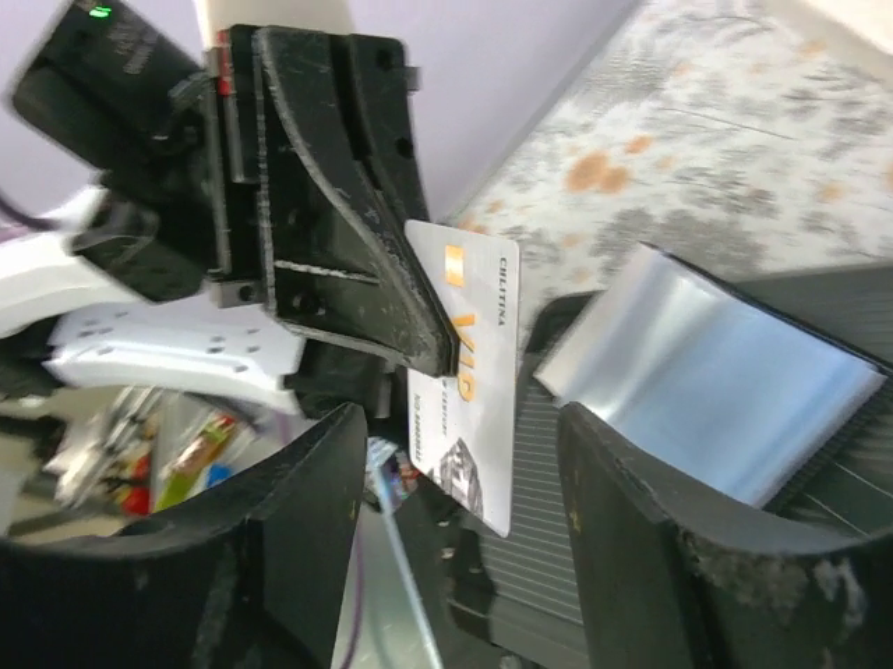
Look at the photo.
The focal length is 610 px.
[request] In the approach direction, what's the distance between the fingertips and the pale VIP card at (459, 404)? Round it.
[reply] 2 cm.
